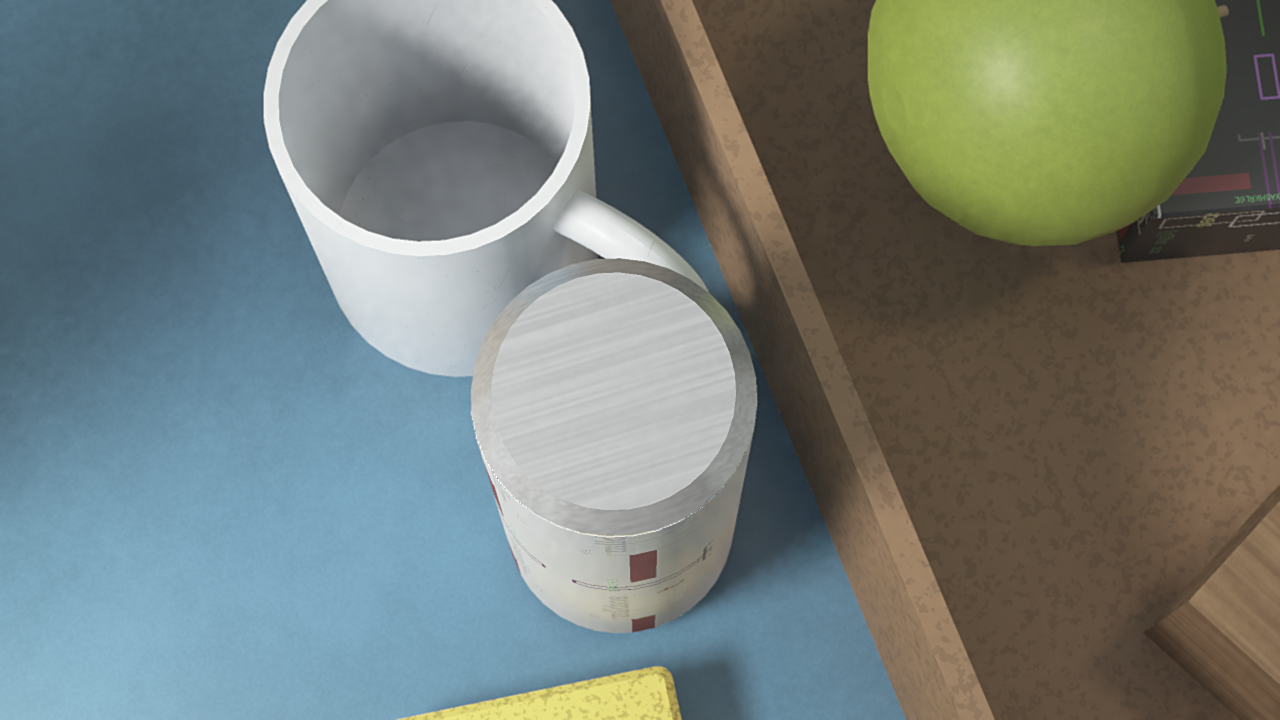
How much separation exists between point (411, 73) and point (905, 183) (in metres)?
0.124

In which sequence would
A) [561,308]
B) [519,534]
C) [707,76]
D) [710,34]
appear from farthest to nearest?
[710,34], [707,76], [519,534], [561,308]

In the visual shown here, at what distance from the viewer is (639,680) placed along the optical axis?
543 mm

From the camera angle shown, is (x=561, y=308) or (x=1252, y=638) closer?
(x=561, y=308)

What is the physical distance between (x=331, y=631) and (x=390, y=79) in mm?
130

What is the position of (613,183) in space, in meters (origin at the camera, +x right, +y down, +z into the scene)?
(-0.007, -0.043, 0.597)

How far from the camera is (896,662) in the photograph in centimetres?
54.7

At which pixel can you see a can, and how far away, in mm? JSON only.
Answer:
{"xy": [616, 439], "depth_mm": 444}

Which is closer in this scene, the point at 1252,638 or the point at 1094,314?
the point at 1252,638

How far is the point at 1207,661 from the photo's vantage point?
54.4 centimetres

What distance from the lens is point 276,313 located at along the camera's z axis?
589mm

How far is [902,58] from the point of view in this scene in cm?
51.4

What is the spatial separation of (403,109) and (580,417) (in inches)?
6.28

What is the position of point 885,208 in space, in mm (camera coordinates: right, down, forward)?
(60, -37, 592)

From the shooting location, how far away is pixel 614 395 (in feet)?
1.463

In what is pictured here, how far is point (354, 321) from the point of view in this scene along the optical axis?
0.577 metres

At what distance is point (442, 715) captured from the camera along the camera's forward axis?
0.542 meters

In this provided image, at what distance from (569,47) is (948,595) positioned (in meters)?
0.163
